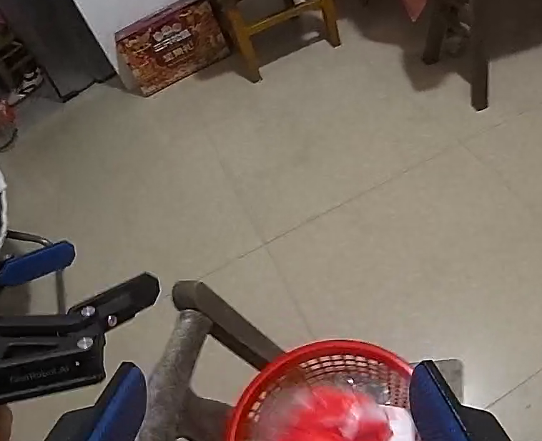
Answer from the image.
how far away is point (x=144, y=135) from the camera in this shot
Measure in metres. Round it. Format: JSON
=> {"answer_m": 1.6}
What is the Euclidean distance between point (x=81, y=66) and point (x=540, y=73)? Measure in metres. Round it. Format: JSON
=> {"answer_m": 2.0}
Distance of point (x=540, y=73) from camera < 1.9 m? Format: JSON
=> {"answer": true}
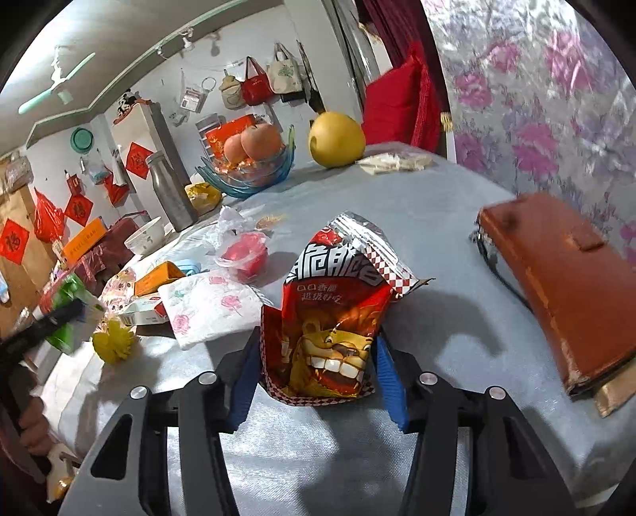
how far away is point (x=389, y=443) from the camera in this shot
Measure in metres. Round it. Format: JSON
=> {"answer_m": 0.1}
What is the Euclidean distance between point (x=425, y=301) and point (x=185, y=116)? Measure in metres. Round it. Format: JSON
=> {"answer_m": 2.8}
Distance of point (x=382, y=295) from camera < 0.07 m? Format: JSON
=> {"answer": false}
